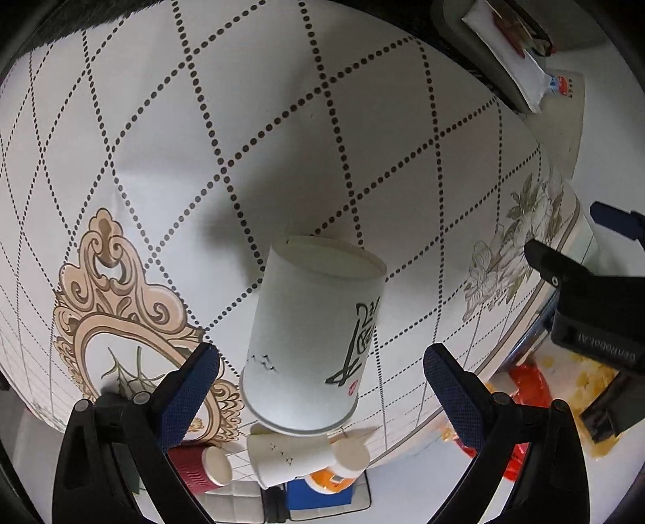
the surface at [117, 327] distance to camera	168 mm
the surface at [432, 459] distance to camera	586 mm
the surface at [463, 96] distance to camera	116 mm
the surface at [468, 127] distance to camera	130 mm
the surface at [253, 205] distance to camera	141 mm
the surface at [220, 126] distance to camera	111 mm
